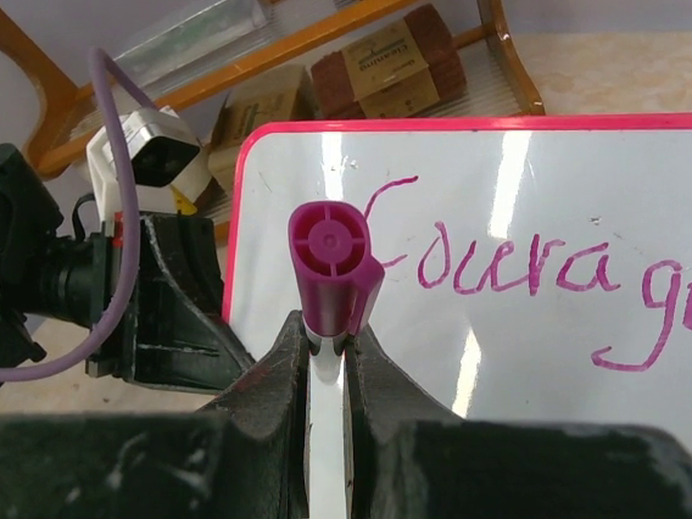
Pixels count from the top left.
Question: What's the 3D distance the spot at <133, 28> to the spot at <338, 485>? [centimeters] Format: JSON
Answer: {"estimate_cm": 64.9}

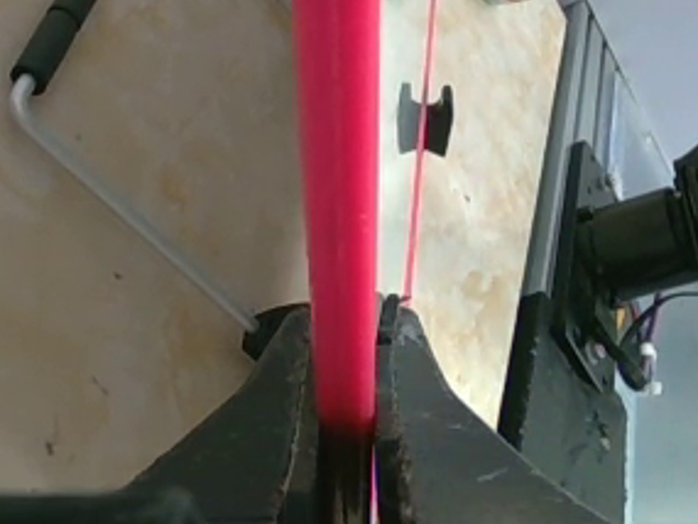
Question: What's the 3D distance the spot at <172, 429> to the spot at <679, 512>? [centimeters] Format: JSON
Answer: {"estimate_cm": 48.3}

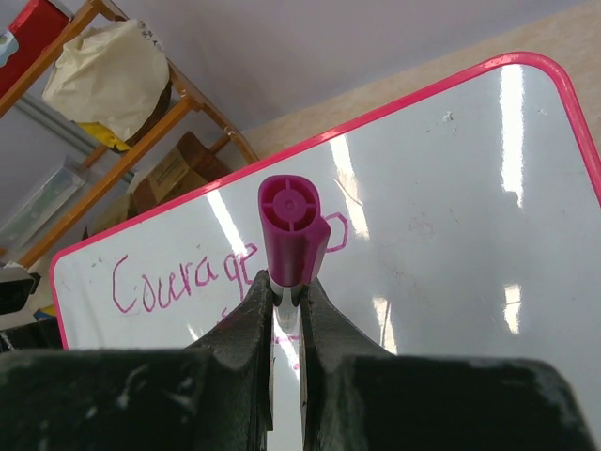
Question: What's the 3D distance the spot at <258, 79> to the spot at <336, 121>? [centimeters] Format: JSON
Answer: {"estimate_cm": 16.3}

